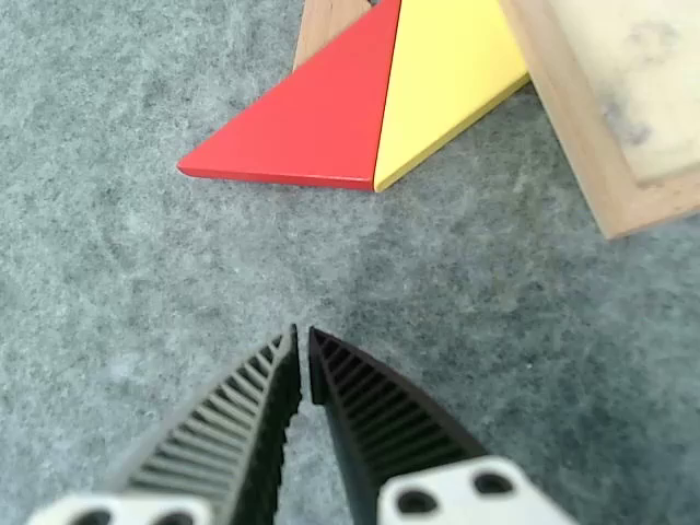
What depth would a depth sensor at the camera report for the spot at pixel (x=456, y=290)? Approx. 5.4 in.
Which of the two, the spot at pixel (x=105, y=25) or the spot at pixel (x=671, y=160), is further from the camera? The spot at pixel (x=105, y=25).
Checking: how far is the spot at pixel (x=197, y=175) from my camera right now? Approx. 6.6 in.
What is the depth value of the spot at pixel (x=632, y=445)? Approx. 4.8 in.
Quick check: how far is the spot at pixel (x=623, y=142) from the spot at pixel (x=671, y=160)? Approx. 0.5 in.
Please determine how far apart the spot at pixel (x=536, y=58) and the spot at pixel (x=456, y=290) are. Approx. 2.8 in.
